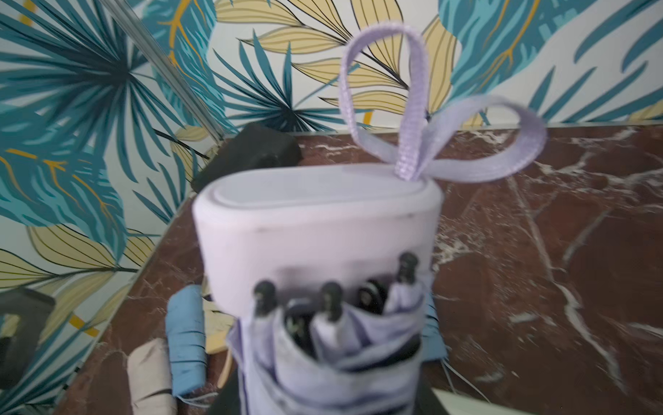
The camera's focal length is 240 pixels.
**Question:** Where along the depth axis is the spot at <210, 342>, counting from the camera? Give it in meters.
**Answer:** Roughly 0.412 meters.

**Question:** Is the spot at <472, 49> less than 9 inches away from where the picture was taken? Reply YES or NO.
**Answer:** NO.

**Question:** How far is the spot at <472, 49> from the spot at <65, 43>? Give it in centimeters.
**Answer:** Roughly 79.3 centimeters.

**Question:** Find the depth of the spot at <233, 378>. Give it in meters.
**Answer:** Roughly 0.079 meters.

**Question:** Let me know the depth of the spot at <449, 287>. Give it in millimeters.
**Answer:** Roughly 381 millimeters.

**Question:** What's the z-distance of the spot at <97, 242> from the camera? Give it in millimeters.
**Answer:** Roughly 555 millimeters.

